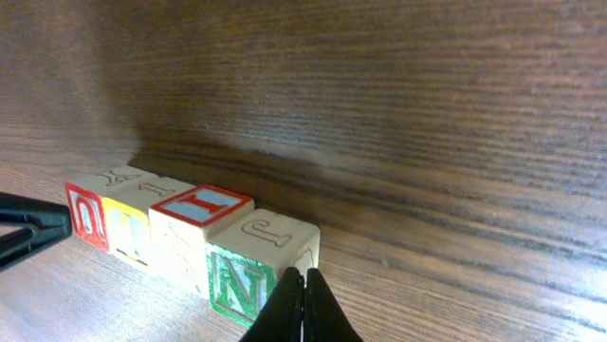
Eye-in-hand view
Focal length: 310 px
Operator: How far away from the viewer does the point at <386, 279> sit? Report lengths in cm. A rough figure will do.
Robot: About 11 cm from the camera.
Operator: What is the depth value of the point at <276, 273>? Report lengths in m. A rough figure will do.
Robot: Roughly 0.09 m from the viewpoint.
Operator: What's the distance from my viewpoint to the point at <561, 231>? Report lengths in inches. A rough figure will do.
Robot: Depth: 3 in.
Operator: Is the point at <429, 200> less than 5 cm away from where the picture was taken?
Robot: No.
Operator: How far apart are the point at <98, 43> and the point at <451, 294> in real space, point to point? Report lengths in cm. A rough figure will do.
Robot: Just about 19 cm.
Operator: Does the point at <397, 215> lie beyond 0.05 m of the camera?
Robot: Yes.
